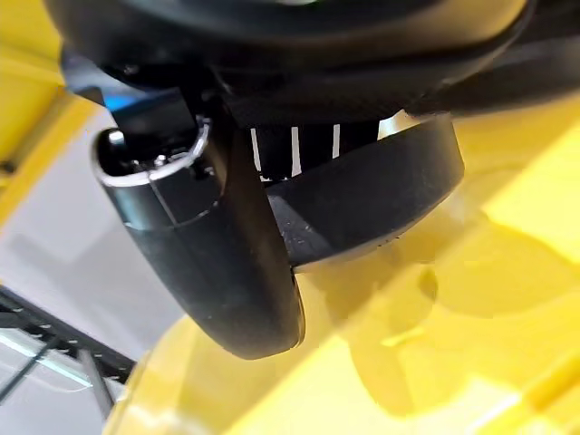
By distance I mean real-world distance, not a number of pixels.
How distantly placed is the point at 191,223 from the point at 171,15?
3.8 cm

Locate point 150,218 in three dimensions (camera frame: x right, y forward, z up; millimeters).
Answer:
(-30, 60, 2)

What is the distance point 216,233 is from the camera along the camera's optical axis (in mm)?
64

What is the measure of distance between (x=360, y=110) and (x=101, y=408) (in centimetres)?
67.7

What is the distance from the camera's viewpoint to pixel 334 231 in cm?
8.5

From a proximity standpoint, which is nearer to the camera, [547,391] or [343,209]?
[343,209]

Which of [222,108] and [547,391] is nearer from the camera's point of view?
[222,108]

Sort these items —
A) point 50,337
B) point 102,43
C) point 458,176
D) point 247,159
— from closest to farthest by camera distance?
point 102,43 → point 247,159 → point 458,176 → point 50,337

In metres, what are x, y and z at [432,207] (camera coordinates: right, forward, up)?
(0.048, 0.090, 0.006)

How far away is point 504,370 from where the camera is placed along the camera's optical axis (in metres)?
0.136

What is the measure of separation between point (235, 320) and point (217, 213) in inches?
1.29

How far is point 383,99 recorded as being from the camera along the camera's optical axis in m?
0.064

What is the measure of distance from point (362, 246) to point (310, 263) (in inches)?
0.67

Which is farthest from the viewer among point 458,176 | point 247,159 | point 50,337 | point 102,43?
point 50,337

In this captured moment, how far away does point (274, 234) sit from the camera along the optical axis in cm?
7.7

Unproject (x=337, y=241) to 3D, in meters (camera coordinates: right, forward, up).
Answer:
(0.015, 0.085, -0.005)

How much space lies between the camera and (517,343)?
0.460 feet

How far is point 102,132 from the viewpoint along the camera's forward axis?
0.062 m

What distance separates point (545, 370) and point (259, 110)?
0.170 m

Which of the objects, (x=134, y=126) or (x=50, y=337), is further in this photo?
(x=50, y=337)

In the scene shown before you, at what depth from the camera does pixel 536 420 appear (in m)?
0.114

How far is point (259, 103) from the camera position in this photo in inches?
2.47
